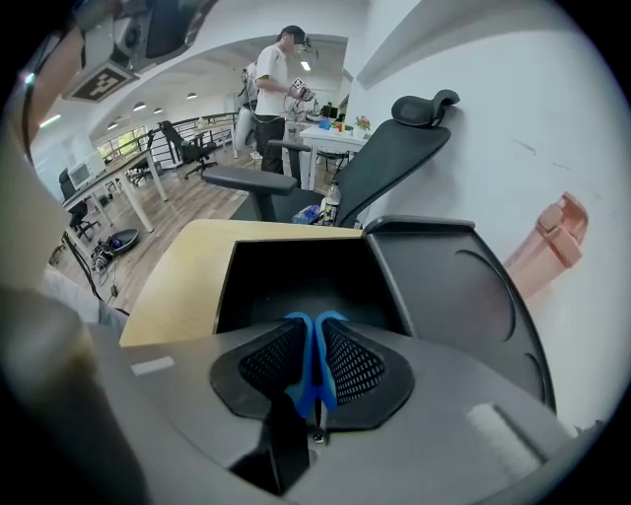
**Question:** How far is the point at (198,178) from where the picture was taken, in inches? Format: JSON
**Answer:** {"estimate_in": 71.1}

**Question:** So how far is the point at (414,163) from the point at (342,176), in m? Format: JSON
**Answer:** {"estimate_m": 0.373}

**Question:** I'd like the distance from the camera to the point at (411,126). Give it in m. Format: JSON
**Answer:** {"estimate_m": 0.386}

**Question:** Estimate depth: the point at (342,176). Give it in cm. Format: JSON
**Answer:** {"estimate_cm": 64.2}

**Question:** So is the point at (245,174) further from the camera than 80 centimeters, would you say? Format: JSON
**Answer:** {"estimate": false}

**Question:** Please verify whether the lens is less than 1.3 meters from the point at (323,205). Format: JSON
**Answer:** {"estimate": true}

